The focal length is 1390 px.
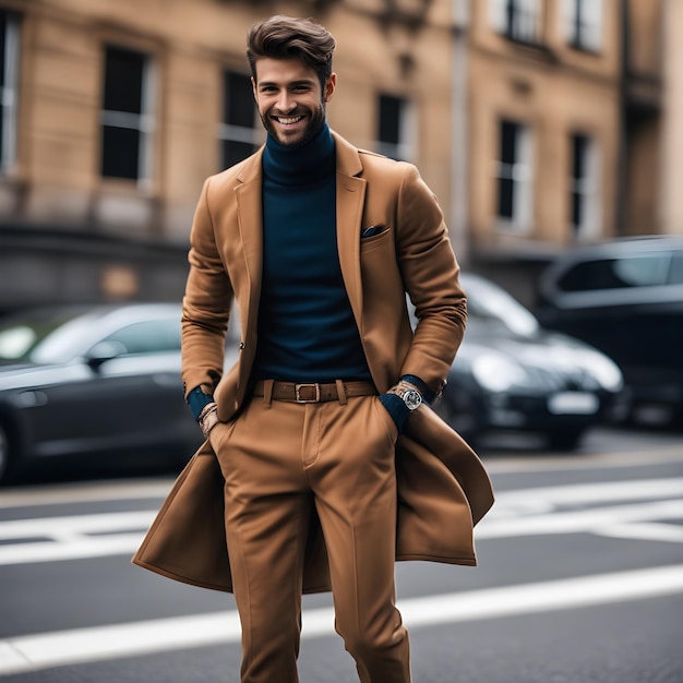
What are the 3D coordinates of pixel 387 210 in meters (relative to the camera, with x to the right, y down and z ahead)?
(0.11, -0.31, 3.31)

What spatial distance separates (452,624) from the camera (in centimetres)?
567

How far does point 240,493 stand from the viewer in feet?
10.9

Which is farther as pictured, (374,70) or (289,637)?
(374,70)

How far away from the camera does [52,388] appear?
998 centimetres

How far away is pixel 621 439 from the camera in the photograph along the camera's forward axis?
14.9m

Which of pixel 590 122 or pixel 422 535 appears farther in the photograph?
pixel 590 122

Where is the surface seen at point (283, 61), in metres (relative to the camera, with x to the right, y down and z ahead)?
(-0.13, -0.64, 3.18)

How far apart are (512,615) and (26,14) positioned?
13.1 meters

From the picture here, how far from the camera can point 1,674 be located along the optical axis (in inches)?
185

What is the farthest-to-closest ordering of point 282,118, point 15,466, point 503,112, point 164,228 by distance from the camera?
point 503,112 > point 164,228 > point 15,466 > point 282,118

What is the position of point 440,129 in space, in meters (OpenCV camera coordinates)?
(1.67, -3.59, 23.45)

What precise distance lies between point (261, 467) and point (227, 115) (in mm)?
17094

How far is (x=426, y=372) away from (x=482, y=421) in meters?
8.86

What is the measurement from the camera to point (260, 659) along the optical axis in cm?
324

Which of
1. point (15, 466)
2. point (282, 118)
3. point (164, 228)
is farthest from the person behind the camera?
point (164, 228)

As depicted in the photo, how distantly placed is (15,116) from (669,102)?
16.0 meters

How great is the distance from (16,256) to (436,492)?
14194 mm

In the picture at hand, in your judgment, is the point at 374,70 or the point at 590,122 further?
the point at 590,122

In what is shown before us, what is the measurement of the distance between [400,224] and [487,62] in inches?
856

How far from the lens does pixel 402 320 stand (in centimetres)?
339

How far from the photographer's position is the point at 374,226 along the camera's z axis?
3.29 meters

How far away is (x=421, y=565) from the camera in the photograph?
702 cm
